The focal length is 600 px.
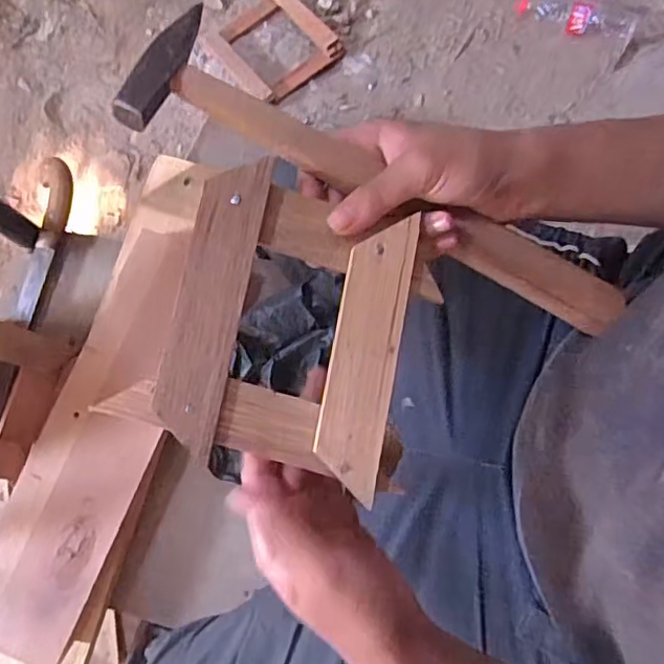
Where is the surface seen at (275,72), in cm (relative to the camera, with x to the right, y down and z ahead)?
(-11.5, -53.1, 121.6)

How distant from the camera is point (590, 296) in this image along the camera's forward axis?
0.372 m

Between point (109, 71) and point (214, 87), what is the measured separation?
1063mm

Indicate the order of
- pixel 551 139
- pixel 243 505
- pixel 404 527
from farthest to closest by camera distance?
pixel 404 527 → pixel 551 139 → pixel 243 505

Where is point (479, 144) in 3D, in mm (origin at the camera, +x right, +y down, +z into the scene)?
(83, -106, 337)

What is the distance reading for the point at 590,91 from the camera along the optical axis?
1.166 metres

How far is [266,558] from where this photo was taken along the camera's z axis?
0.307 metres

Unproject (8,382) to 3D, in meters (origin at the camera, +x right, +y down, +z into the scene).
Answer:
(-0.338, 0.053, 0.619)

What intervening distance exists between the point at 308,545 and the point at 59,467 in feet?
1.236

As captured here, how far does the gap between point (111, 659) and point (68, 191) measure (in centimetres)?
74.0

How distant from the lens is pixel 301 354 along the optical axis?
573mm

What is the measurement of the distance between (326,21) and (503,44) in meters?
0.367

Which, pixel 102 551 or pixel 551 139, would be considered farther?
pixel 102 551

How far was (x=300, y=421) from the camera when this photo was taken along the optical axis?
32.5cm

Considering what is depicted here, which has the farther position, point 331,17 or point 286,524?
point 331,17

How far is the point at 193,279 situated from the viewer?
12.51 inches

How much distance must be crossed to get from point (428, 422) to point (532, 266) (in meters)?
0.189

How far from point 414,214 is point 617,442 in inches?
6.59

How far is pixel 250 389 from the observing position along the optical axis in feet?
1.073

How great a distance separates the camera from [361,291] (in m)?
0.329

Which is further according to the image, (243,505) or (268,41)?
(268,41)

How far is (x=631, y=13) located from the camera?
3.804ft

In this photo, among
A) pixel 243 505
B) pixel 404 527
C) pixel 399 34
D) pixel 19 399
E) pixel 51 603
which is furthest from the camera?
pixel 399 34
